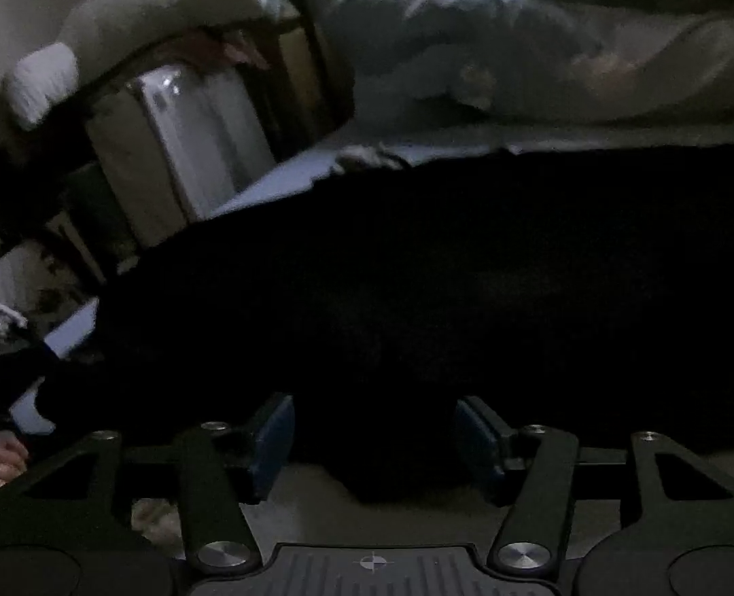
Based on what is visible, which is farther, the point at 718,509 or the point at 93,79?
the point at 93,79

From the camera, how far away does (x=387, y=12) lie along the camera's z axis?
870 mm

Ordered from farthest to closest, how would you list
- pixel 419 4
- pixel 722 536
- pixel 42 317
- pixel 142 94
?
pixel 42 317 > pixel 142 94 > pixel 419 4 > pixel 722 536

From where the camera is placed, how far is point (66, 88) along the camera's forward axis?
101.0 centimetres

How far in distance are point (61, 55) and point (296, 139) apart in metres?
0.70

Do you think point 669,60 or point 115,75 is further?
point 115,75

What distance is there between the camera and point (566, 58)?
2.168 ft

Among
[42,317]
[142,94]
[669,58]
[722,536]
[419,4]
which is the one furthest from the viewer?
[42,317]

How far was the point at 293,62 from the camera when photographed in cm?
132.3

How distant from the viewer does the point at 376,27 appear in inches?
35.64

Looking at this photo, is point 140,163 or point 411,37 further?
point 140,163

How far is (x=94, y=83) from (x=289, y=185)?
2.217 feet

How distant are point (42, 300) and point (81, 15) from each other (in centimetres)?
78.1

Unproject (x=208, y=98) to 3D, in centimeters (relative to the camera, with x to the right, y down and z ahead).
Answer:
(-38.7, -48.4, 113.5)

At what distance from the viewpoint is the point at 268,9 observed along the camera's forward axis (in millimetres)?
1015

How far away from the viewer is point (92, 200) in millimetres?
1312

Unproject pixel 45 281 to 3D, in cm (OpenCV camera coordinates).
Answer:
(-91.4, -4.0, 124.5)

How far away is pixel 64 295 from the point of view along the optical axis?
1.29 m

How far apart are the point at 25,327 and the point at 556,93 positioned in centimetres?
131.2

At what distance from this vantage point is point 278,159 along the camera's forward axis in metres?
1.35

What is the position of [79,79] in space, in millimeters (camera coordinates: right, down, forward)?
(-723, -538, 1043)

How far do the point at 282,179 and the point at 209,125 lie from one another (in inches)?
14.29

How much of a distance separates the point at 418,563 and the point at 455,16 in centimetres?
88.0
